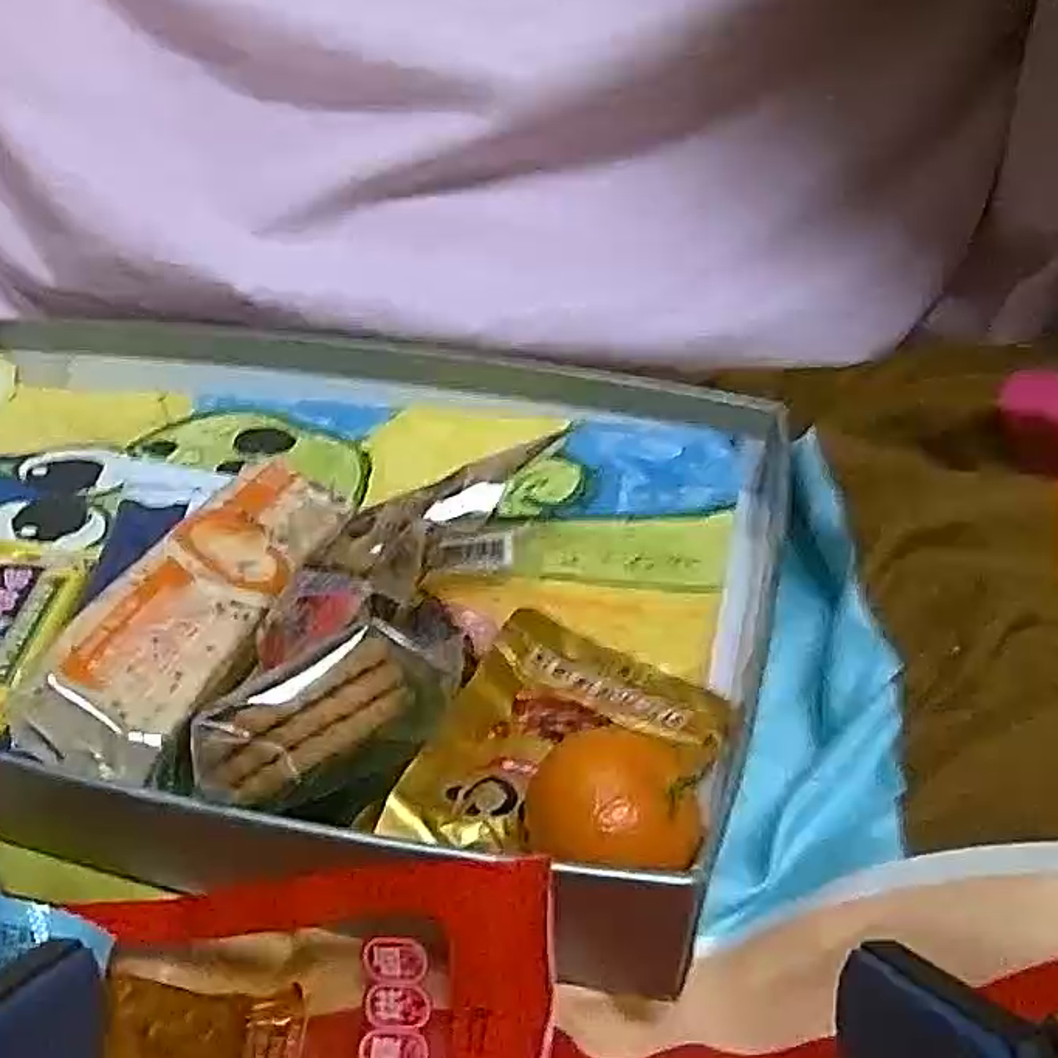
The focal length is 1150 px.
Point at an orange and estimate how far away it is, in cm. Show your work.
Pixel: (612, 796)
Endpoints: (528, 786), (699, 807)
Size in the image = √((699 − 528)² + (807 − 786)²) = 172 px
Actual size ≈ 3.3 cm
Depth = focal length × actual size / size in the image = 1150 × 3.3 / 172 = 22.1 cm
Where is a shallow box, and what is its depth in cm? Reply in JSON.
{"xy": [620, 922], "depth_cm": 21.0}
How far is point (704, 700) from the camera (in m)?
0.286
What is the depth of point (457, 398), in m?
0.433
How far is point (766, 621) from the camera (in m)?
0.276
